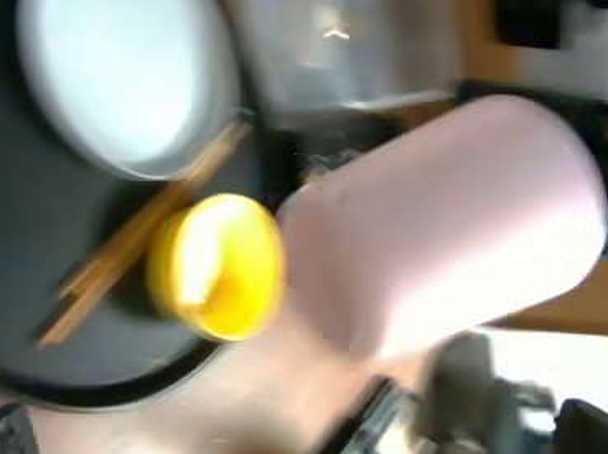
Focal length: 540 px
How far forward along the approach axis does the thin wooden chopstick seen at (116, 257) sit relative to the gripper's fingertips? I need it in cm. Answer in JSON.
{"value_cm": 29}
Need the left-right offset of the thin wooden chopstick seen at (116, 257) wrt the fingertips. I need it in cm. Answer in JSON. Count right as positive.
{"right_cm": -14}
